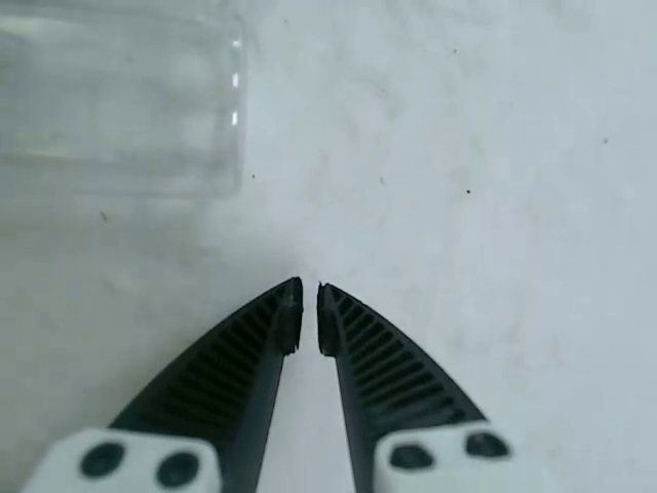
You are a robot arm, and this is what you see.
camera to the empty bottle at (124, 103) distance pls
(in cm) -> About 13.2 cm.
Depth to pixel (174, 190), please. (in cm) -> 13.7 cm.
Which is at less depth: pixel (199, 427) or pixel (370, 253)? -> Looks like pixel (199, 427).
Roughly how far is pixel (199, 427) from the empty bottle at (124, 103) in the actual scene? (in cm) -> About 9.4 cm, straight-line.
Report the depth value at pixel (33, 437). (in cm) -> Roughly 12.7 cm.
What's the 3D distance pixel (174, 190) to pixel (66, 68)? (in cm) -> I get 4.3 cm.
